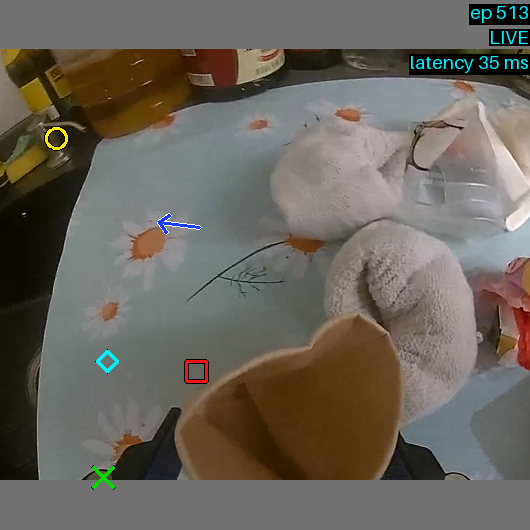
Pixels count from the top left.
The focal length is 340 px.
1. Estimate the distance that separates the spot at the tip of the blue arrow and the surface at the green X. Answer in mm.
185 millimetres
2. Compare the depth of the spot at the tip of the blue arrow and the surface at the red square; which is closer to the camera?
the surface at the red square
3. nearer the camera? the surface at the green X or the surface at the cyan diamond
the surface at the green X
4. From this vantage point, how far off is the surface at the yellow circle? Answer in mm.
300 millimetres
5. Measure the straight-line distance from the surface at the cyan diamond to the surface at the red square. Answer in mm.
60 millimetres
